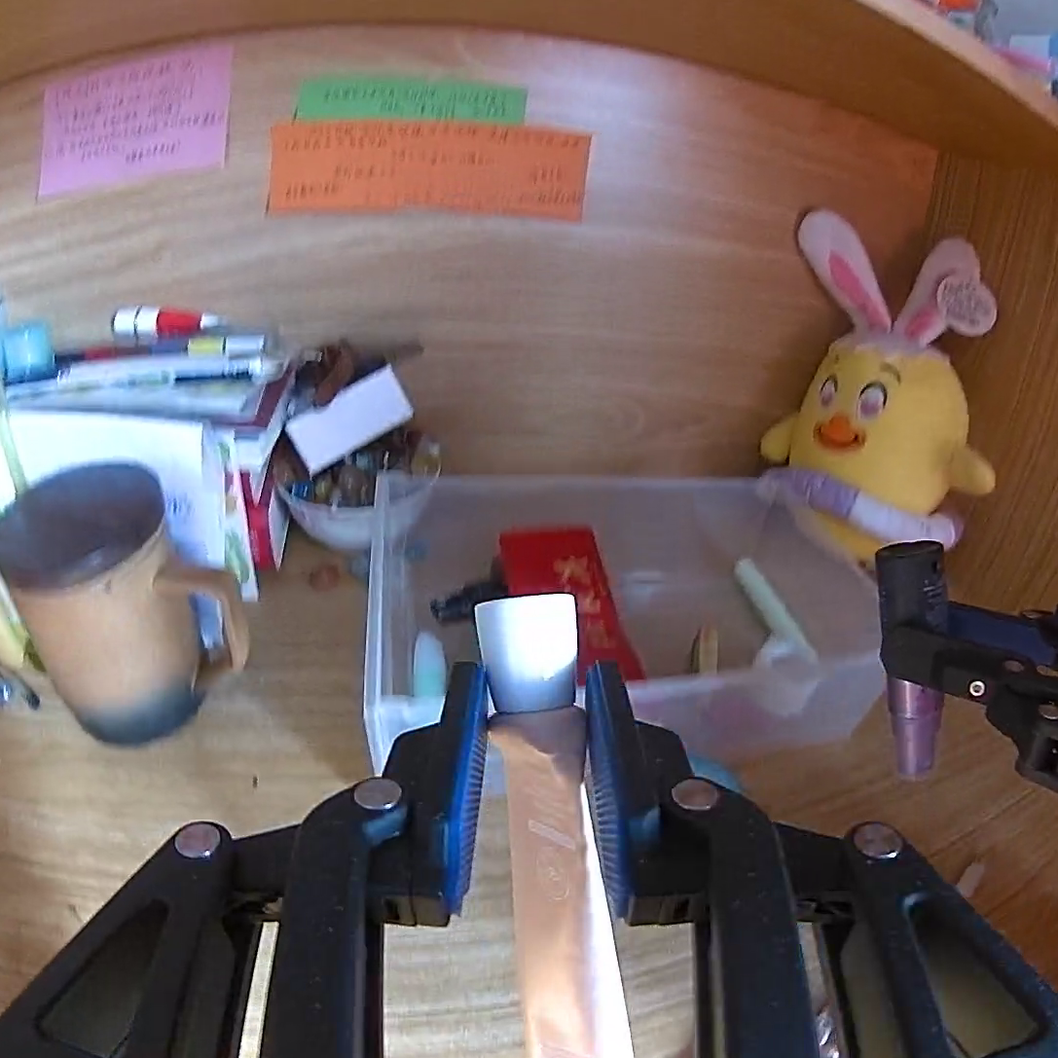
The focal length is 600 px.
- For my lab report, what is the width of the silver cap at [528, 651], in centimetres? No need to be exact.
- Around 2 cm across.
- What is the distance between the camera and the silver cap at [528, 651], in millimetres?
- I'd say 116 mm.
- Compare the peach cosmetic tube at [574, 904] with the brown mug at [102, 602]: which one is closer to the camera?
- The peach cosmetic tube sits closer.
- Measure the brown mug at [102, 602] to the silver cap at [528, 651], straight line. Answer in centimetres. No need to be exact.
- Close to 18 cm.
